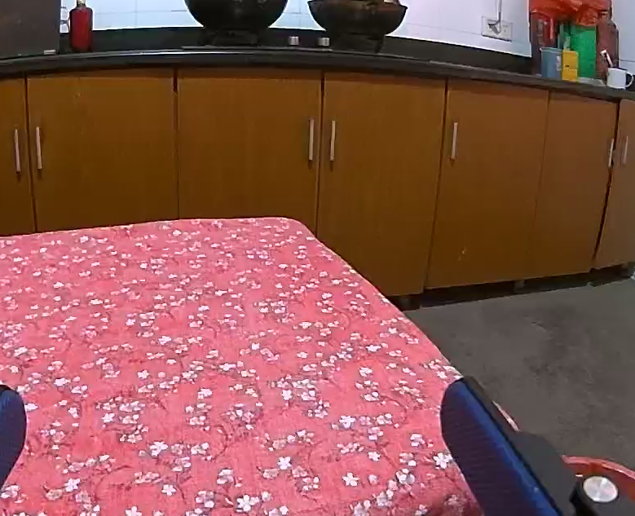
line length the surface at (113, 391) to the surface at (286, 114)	105 centimeters
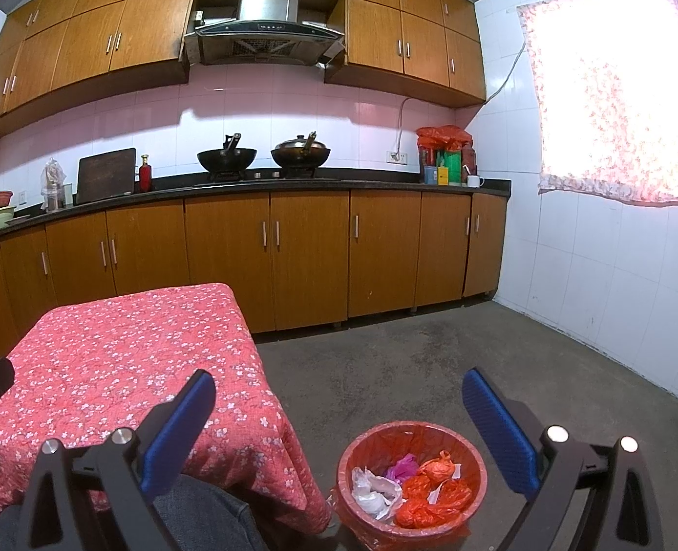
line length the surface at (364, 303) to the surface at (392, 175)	103 centimeters
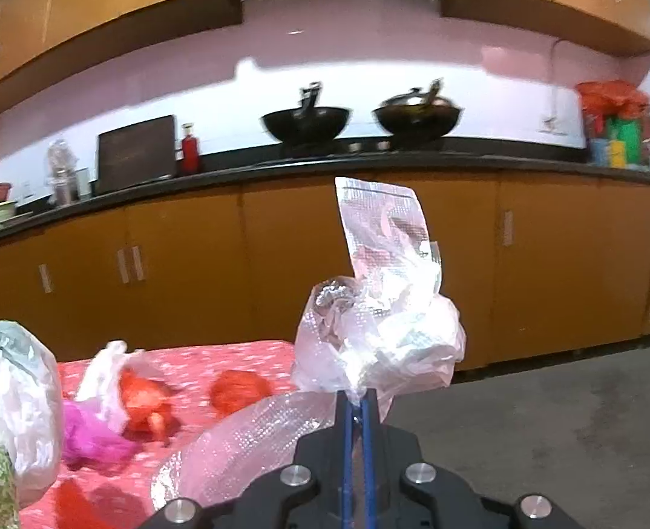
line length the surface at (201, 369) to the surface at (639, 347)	178 centimeters
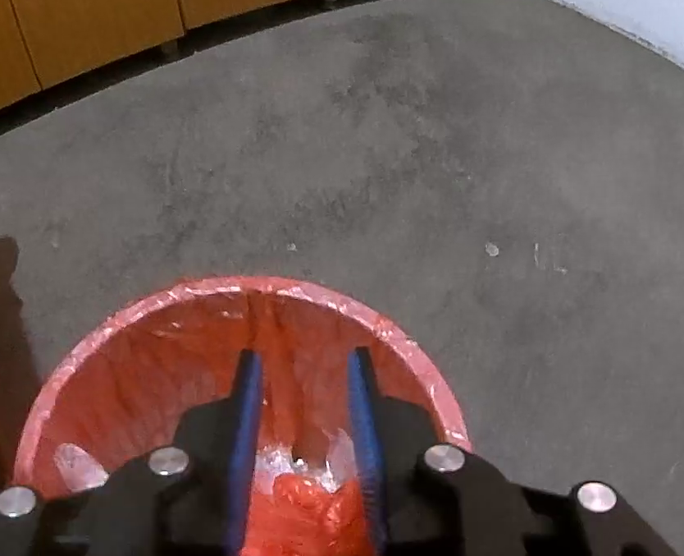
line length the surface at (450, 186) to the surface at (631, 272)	34 centimeters
